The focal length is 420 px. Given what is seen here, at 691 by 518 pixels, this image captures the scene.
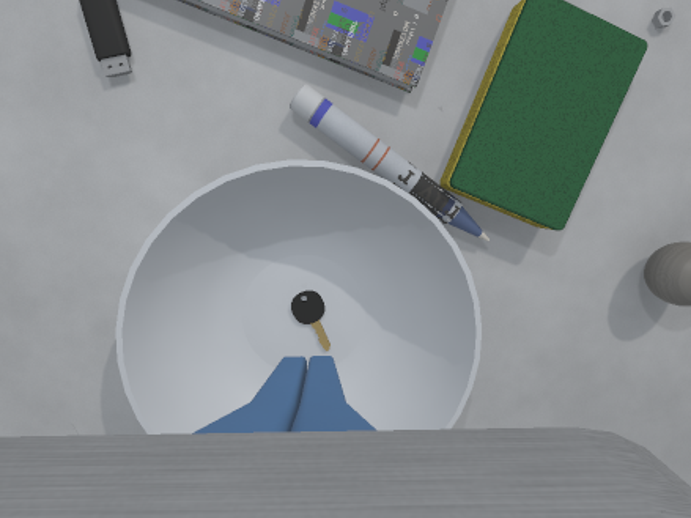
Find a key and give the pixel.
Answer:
[310,314]

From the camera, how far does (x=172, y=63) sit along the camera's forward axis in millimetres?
238

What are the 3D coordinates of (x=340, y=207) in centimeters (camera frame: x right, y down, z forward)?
(-0.3, -2.9, 23.6)

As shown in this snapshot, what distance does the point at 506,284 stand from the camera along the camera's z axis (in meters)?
0.279

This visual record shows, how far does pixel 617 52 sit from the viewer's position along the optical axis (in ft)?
0.779

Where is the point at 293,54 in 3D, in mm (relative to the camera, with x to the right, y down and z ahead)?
(-30, -119, 244)

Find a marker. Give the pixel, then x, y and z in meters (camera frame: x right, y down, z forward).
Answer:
[381, 158], at (0.020, -0.058, 0.242)

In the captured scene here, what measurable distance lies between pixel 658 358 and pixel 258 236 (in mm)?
283

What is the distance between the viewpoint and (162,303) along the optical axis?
226 millimetres

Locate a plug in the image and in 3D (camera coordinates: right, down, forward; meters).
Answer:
[106, 27], at (-0.129, -0.125, 0.224)

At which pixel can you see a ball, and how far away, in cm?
(685, 274), 25.2 cm

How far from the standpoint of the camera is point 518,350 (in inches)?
11.32

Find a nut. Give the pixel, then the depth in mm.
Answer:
(666,21), 260 mm

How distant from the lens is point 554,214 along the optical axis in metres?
0.249

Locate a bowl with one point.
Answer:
(276,251)

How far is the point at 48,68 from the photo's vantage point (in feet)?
0.763

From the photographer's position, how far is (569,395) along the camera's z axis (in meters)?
0.297
